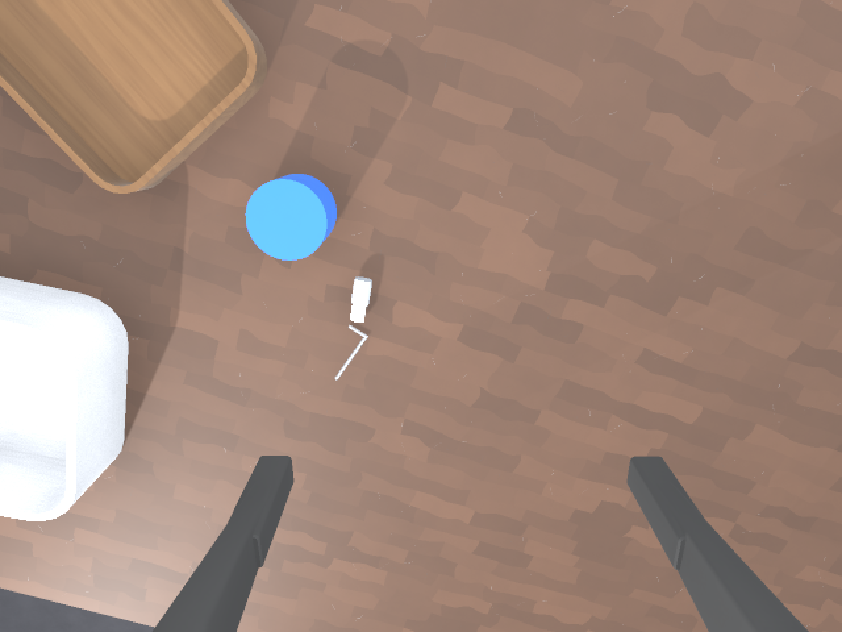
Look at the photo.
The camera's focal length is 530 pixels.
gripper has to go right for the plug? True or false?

false

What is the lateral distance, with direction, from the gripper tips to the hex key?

73 mm to the left

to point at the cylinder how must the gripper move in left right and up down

108 mm to the left, then 35 mm up

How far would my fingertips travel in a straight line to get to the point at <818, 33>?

about 434 mm

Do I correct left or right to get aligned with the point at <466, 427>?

right

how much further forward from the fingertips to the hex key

about 288 mm

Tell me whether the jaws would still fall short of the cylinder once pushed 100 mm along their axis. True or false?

true

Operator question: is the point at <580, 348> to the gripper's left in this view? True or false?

false

